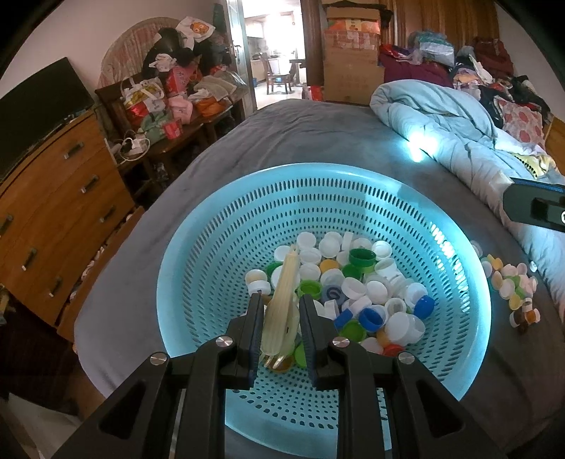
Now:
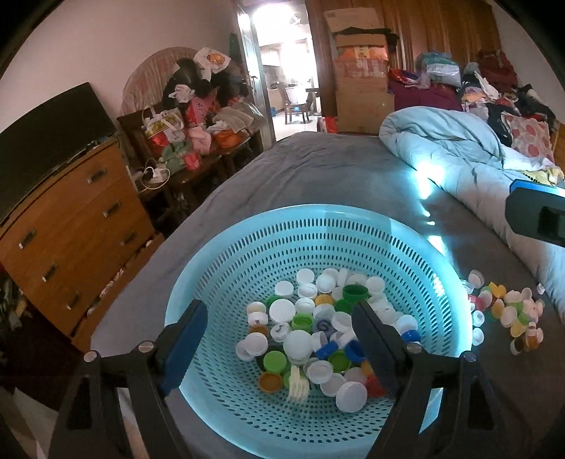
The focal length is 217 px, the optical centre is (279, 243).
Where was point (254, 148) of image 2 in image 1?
[236, 117]
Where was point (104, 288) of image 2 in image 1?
[85, 269]
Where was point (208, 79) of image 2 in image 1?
[191, 48]
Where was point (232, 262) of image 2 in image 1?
[226, 227]
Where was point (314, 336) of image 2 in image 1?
[327, 305]
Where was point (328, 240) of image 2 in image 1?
[328, 201]
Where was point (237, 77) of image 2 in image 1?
[220, 46]
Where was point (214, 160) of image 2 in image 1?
[195, 129]
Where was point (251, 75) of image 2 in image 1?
[235, 44]
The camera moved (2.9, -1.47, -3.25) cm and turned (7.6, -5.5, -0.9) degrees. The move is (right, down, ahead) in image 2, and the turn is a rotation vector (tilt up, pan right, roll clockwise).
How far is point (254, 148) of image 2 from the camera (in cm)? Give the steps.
In image 1: (236, 117)
Lens distortion: too large to triangulate
Depth: about 187.9 cm
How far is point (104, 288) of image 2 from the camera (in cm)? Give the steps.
In image 1: (85, 269)
Lens distortion: too large to triangulate
Depth: about 78.0 cm
